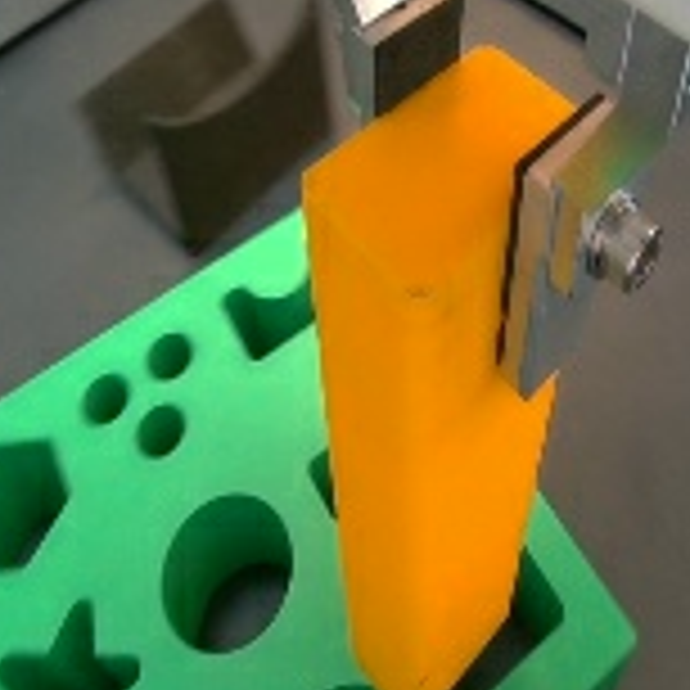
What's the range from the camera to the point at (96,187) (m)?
0.478

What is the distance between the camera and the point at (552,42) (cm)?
50.1

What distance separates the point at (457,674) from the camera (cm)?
23.0

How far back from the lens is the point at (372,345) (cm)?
13.3

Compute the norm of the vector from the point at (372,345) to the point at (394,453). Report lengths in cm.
2.1

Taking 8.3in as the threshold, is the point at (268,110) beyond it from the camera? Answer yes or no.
yes

